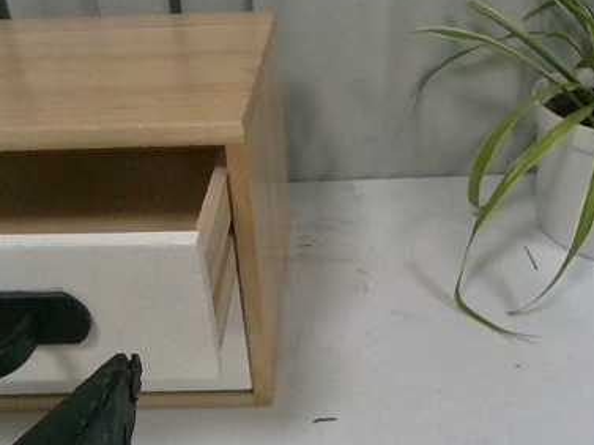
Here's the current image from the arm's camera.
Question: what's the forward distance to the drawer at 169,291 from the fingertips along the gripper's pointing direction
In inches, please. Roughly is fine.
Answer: about 5 in

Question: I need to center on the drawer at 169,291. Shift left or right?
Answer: left

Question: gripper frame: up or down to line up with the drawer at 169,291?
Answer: down

